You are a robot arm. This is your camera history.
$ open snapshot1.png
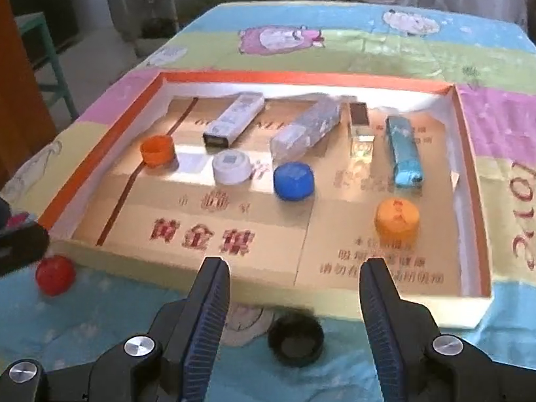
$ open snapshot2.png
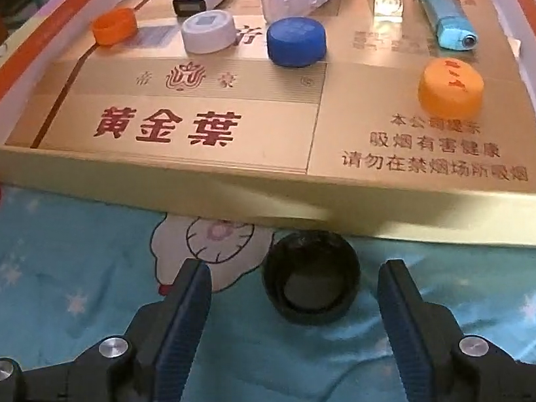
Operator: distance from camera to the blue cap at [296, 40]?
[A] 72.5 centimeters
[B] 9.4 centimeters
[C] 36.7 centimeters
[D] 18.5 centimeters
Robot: [D]
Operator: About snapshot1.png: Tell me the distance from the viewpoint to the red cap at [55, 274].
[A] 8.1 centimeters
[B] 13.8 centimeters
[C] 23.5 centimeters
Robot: [C]
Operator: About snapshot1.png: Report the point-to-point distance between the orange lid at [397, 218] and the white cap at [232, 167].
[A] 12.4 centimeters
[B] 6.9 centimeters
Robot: [A]
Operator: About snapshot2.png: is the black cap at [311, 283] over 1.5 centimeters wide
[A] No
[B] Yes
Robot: [B]
